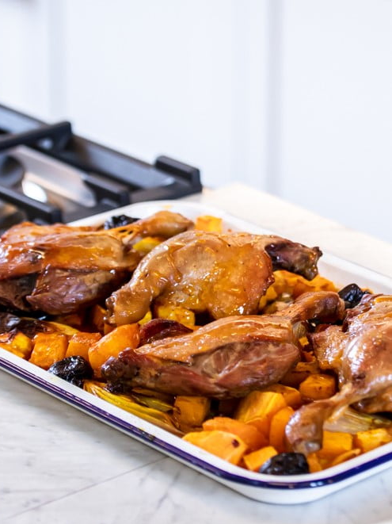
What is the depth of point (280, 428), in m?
1.64
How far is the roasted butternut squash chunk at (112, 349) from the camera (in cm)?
174.4
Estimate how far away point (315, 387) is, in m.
1.68
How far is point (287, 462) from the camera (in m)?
1.57
